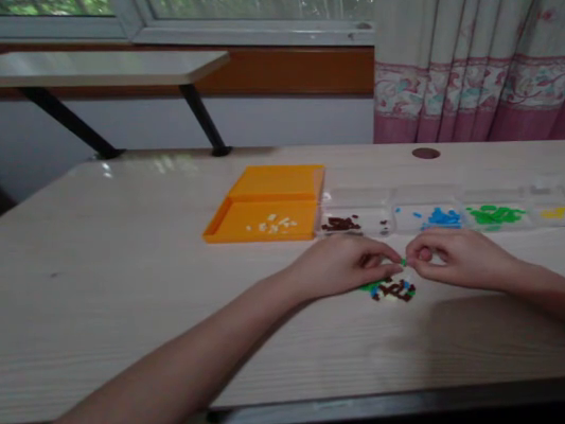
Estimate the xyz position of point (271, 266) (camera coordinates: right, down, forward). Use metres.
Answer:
(-0.008, 0.081, 0.408)

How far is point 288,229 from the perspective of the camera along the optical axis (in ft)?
1.452

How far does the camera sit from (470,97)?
24.10 inches

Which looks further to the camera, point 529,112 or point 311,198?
point 529,112

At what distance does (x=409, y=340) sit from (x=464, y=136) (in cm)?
66.8

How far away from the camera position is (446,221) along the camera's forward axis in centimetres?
39.3

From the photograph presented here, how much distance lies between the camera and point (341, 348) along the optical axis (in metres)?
0.301

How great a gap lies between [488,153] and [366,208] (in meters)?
0.304

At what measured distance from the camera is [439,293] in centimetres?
31.3

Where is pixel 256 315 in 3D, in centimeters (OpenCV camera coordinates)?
(-1.7, 11.1, 30.2)

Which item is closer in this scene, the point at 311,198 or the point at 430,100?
the point at 311,198

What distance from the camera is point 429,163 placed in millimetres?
519

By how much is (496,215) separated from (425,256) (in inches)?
6.09

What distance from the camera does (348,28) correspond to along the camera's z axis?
26.73 inches

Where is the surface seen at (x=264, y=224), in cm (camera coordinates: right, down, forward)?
(-2.0, 2.0, 45.6)

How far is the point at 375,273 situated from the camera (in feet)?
1.056

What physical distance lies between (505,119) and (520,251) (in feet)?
1.868

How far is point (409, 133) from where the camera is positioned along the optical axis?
2.372ft

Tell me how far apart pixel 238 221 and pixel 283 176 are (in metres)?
0.127

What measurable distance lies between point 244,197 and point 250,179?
0.178 feet
